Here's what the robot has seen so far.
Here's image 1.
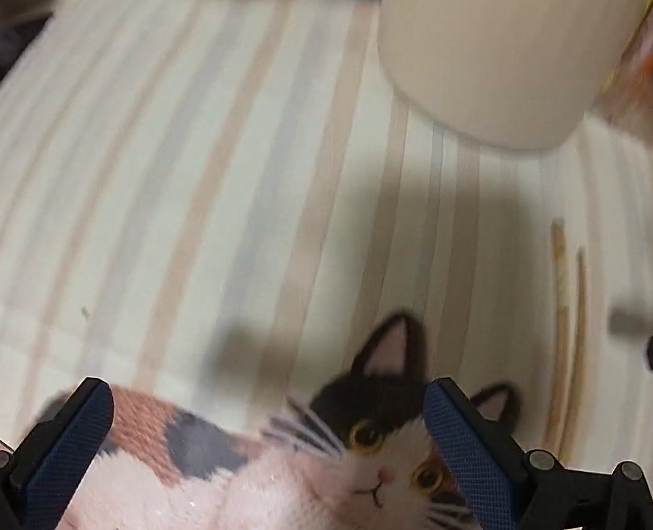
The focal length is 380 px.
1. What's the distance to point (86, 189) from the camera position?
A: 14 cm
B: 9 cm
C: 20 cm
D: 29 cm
C: 20 cm
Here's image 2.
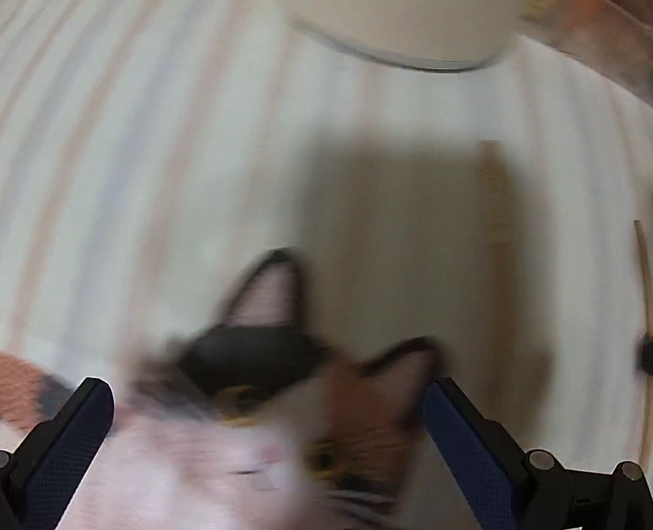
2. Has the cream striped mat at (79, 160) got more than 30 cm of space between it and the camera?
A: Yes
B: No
B: No
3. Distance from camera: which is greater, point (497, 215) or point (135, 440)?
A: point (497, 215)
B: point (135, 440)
A: point (497, 215)
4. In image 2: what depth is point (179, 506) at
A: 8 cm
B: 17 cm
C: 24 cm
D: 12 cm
D: 12 cm
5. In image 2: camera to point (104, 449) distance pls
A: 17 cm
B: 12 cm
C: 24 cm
B: 12 cm
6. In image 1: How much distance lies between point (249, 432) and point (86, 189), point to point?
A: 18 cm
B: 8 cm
A: 18 cm
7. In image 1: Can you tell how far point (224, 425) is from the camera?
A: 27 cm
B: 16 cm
B: 16 cm
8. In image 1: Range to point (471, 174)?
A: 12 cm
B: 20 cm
B: 20 cm
